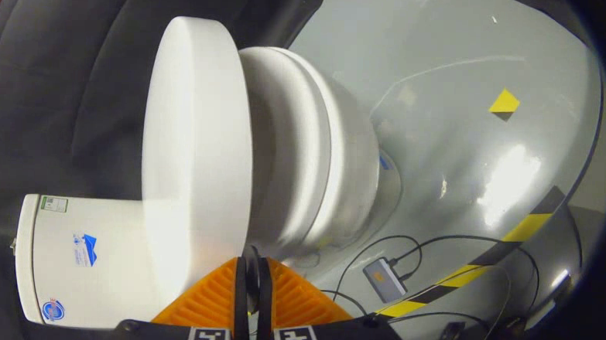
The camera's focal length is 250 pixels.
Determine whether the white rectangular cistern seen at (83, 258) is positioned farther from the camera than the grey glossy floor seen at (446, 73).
No.
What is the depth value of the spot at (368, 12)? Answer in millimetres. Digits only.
590
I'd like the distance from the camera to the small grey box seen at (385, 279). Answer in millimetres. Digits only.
487
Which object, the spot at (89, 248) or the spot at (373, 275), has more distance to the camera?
spot at (373, 275)
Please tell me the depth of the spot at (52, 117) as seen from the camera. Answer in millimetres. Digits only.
455
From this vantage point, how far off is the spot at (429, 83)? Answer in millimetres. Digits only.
491
